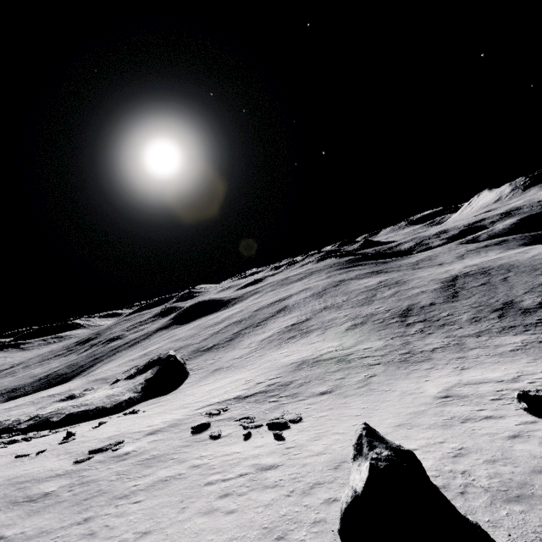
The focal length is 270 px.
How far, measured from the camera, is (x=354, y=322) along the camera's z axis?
44156mm

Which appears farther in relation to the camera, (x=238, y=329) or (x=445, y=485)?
(x=238, y=329)

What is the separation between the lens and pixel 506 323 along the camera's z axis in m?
28.8

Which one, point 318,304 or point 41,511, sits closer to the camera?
point 41,511

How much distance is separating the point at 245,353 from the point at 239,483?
41272 mm

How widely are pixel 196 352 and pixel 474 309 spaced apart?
188 ft

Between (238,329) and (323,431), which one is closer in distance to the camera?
(323,431)

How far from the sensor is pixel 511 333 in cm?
2653

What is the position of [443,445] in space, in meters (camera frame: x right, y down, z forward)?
(6.98, 7.08, 10.97)

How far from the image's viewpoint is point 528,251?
183ft

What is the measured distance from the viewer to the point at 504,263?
4972 cm

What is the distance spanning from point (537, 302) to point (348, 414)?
30.9 metres

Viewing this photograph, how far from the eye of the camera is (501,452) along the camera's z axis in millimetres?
9953

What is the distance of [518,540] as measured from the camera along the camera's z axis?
6340 mm

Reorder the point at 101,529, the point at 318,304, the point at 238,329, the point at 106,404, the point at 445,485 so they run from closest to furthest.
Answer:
1. the point at 445,485
2. the point at 101,529
3. the point at 106,404
4. the point at 318,304
5. the point at 238,329

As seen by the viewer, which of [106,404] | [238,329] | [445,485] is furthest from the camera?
[238,329]

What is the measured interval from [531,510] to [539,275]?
149 feet

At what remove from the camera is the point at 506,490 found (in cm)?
800

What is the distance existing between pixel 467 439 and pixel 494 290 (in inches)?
1460

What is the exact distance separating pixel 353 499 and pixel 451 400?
42.2 feet

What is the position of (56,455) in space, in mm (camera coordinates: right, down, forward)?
(-14519, 12457, 18328)

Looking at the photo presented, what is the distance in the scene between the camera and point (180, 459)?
1389 cm

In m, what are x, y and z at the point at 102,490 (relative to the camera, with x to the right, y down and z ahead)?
(-7.59, 9.92, 12.23)
